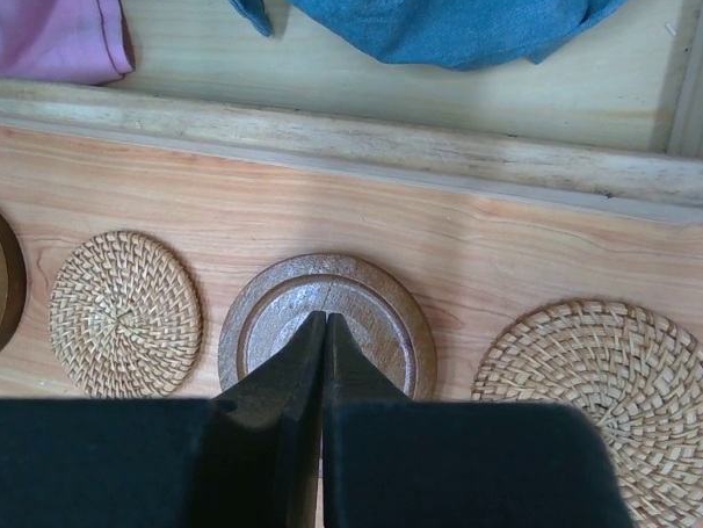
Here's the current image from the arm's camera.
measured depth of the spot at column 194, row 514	3.0 cm
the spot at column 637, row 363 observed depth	19.1 cm
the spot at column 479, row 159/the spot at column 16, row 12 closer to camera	The spot at column 479, row 159
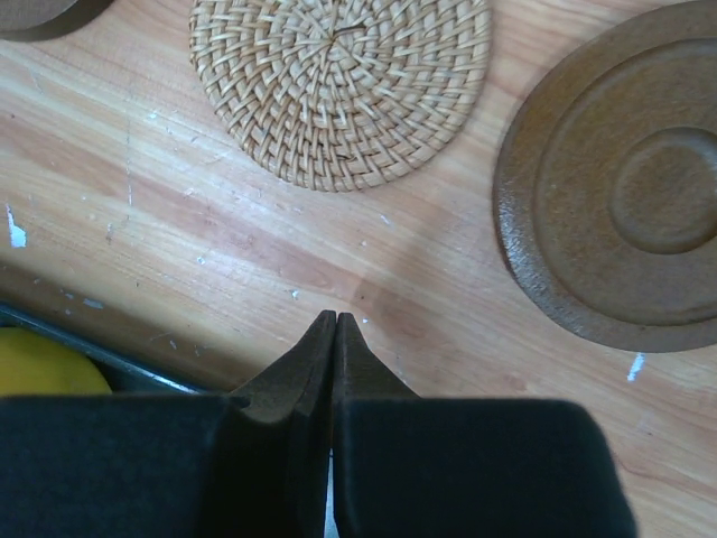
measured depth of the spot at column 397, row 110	14.3 cm
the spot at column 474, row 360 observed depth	16.9 cm
